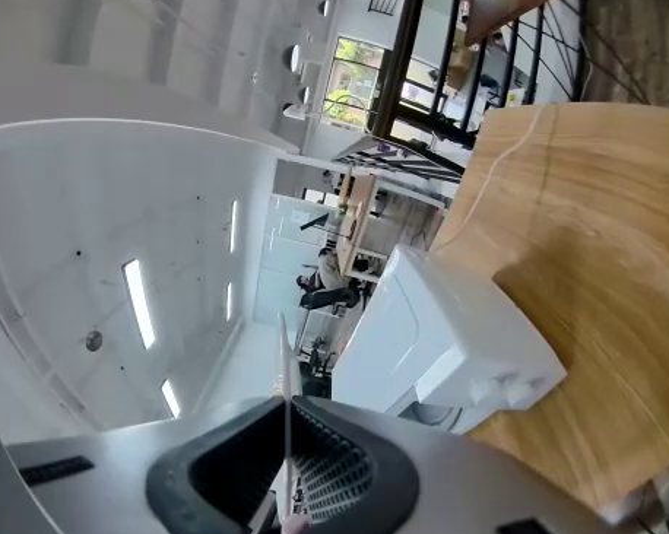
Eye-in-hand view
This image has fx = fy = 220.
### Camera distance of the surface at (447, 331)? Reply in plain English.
Relative to the camera, the surface at (447, 331) sits at a depth of 24 cm.

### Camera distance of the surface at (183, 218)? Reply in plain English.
Relative to the camera, the surface at (183, 218) sits at a depth of 368 cm.

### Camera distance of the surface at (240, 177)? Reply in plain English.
Relative to the camera, the surface at (240, 177) sits at a depth of 492 cm.

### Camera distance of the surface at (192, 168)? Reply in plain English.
Relative to the camera, the surface at (192, 168) sits at a depth of 355 cm.

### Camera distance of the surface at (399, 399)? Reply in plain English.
Relative to the camera, the surface at (399, 399) sits at a depth of 28 cm.

